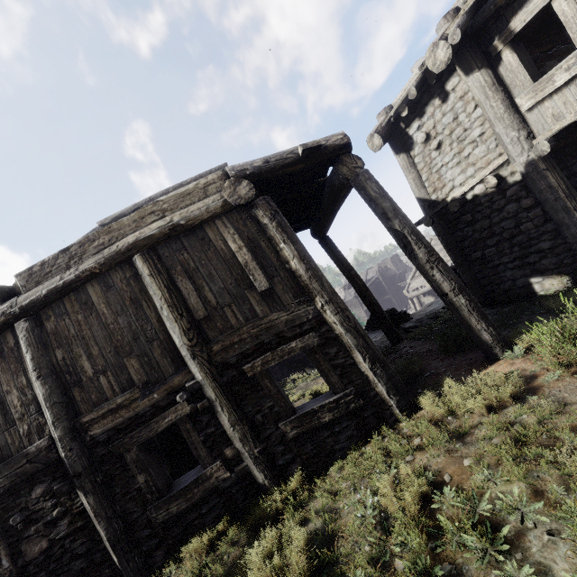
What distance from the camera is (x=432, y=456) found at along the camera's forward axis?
12.0ft

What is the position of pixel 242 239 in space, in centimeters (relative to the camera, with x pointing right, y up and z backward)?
(-85, 91, -536)

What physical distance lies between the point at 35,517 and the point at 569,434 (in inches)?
291

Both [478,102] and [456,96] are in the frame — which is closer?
[478,102]

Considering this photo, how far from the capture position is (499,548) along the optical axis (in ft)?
7.50

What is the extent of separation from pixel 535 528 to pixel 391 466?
1.68 m

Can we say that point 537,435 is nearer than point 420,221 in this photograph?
Yes

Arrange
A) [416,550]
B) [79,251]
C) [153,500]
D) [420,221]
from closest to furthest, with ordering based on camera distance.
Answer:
[416,550], [153,500], [79,251], [420,221]

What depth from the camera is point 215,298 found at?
5.21 metres

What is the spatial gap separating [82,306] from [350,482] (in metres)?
5.28

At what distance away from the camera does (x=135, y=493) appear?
4.68m

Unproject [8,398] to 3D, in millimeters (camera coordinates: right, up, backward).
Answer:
(-4780, -1886, -4926)

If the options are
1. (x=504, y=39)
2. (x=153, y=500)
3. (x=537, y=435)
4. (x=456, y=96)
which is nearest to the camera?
(x=537, y=435)

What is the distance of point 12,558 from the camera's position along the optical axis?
453cm

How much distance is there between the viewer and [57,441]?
4.68m

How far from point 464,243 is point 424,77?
433cm

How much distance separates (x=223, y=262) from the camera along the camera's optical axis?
5309 millimetres

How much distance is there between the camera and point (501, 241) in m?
7.17

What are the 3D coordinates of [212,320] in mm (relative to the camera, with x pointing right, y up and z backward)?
(-1358, -571, -5145)

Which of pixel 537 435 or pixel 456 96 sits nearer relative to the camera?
pixel 537 435

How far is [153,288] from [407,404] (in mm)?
4822

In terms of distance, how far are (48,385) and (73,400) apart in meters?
0.47

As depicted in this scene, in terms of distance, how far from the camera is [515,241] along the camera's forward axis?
6898 mm
